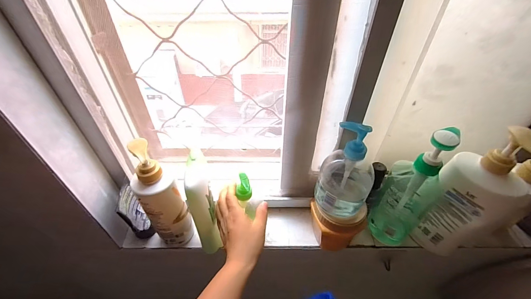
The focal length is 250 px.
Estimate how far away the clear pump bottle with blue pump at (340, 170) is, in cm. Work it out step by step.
Opposite edges: (360, 123), (334, 217)
Actual span ≈ 15.6 cm
Apparent span = √((360 - 334)² + (217 - 123)²) = 98 px
Depth = focal length · actual span / apparent span = 250 · 15.6 / 98 = 39.8 cm
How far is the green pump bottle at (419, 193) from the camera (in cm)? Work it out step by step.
Opposite edges: (458, 128), (372, 235)
Actual span ≈ 24.3 cm
Apparent span = √((458 - 372)² + (235 - 128)²) = 137 px
Depth = focal length · actual span / apparent span = 250 · 24.3 / 137 = 44.3 cm
